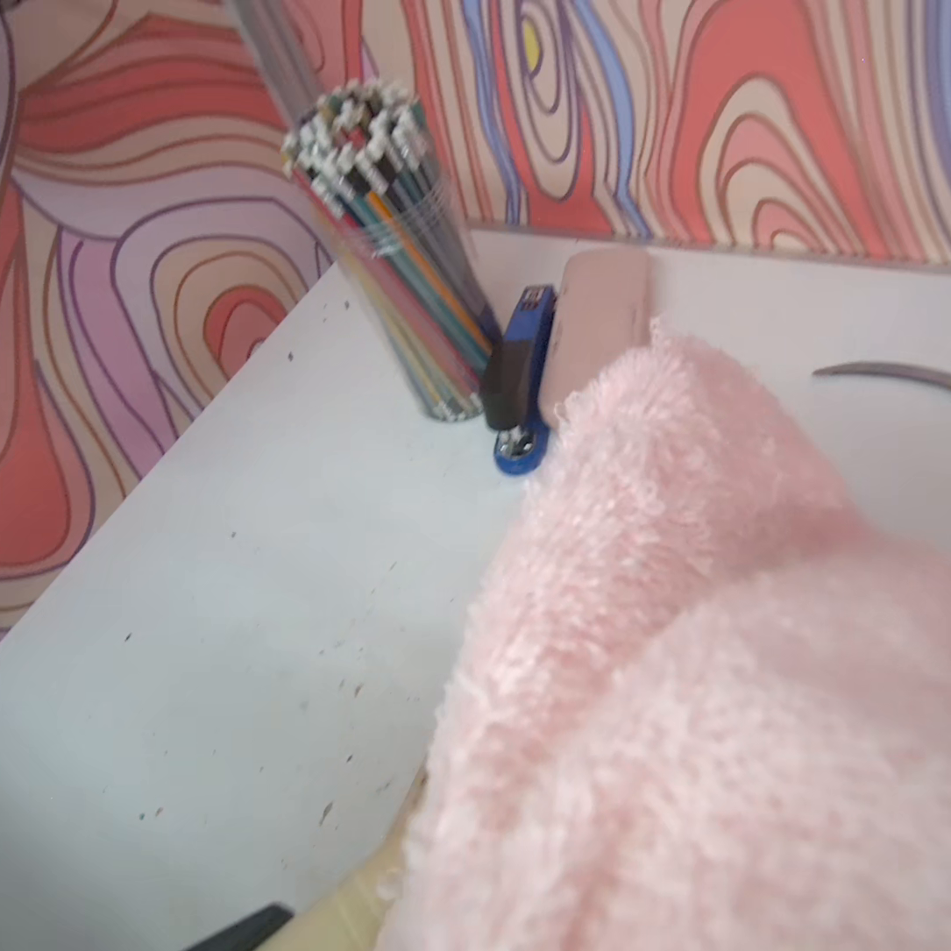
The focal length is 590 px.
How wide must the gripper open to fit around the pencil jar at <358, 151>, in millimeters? Something like 77 mm.
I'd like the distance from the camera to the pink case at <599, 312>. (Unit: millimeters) Roughly 430 mm.
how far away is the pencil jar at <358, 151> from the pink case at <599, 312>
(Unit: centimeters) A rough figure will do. It comes to 19 cm.
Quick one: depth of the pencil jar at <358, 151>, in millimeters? I'd estimate 306 mm.
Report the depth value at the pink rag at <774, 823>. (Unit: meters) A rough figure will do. That's 0.05 m.
